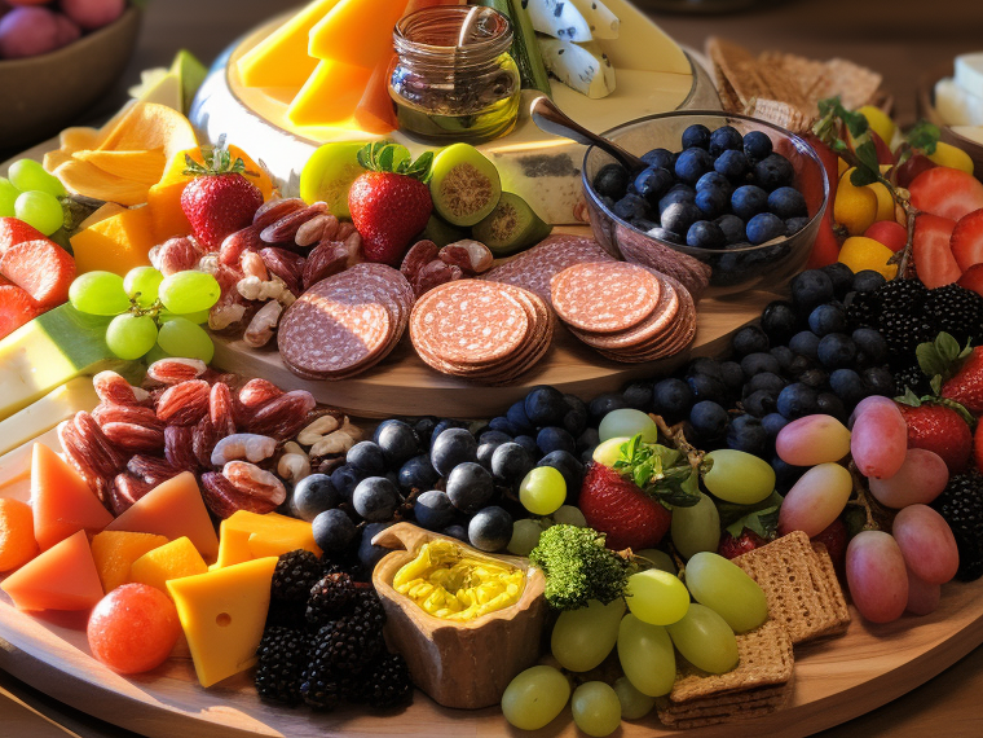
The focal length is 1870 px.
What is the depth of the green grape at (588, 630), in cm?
68.1
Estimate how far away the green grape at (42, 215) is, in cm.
85.0
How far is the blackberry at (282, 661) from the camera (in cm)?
68.5
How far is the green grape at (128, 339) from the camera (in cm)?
77.7
